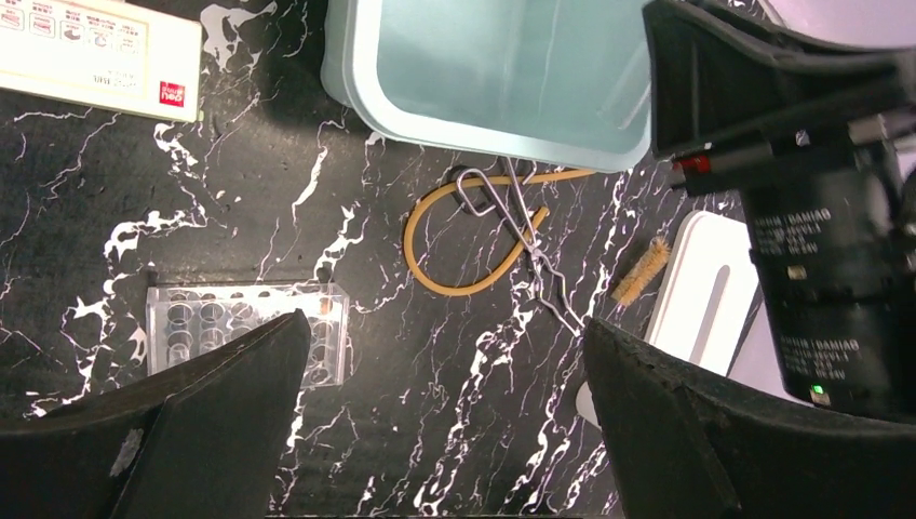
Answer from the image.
Would lining up on the small white box at (x=96, y=53) mean heading right? Reply YES or NO. -> NO
fingertips to the small red label at (x=170, y=91) under 0.5 m? Reply YES or NO. -> YES
